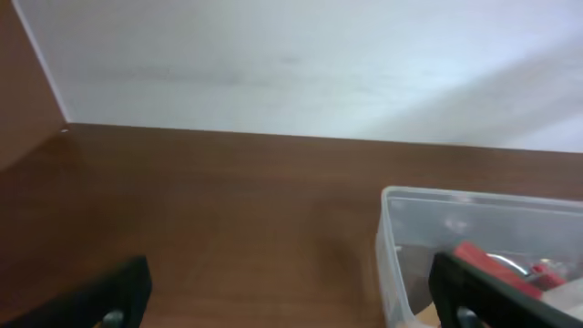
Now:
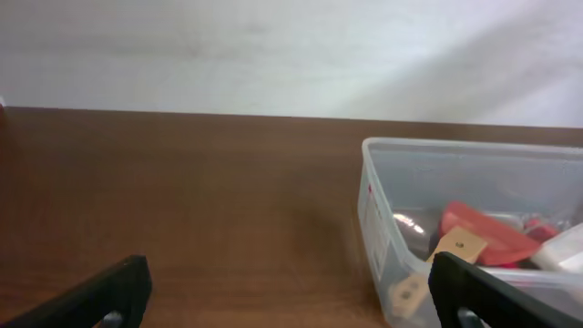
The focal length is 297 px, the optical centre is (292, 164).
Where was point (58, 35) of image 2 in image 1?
[116, 64]
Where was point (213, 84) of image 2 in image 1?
[249, 106]
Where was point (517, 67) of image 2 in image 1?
[550, 96]
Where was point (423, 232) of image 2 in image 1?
hidden
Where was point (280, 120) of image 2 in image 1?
[309, 141]
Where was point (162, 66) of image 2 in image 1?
[204, 91]
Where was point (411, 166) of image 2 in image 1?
[426, 211]
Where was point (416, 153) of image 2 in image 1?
[432, 201]
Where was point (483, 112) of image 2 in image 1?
[510, 137]
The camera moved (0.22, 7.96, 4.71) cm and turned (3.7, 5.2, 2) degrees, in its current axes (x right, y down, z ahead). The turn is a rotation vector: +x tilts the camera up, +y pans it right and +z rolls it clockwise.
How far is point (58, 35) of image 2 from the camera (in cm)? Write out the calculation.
In image 1: (116, 64)
Lens distortion: small
With the camera's turn undone = (116, 64) rotated by (-3.7, -5.2, -2) degrees = (78, 86)
Disparity in y = 86 - 35 = 51 px
Pixels from centre = 86 - 164 = -78 px
Depth = (focal length × move down - pixels from centre × move ahead) / disparity = (297 × 7.96 - (-78) × 4.71) / 51 = (2364.12 - (-367.38)) / 51 = 2731.5 / 51 = 53.6 cm
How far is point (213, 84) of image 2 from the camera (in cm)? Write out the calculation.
In image 1: (249, 106)
Lens distortion: small
With the camera's turn undone = (249, 106) rotated by (-3.7, -5.2, -2) degrees = (220, 127)
Disparity in y = 127 - 84 = 43 px
Pixels from centre = 127 - 164 = -37 px
Depth = (focal length × move down - pixels from centre × move ahead) / disparity = (297 × 7.96 - (-37) × 4.71) / 43 = (2364.12 - (-174.27)) / 43 = 2538.39 / 43 = 59.0 cm
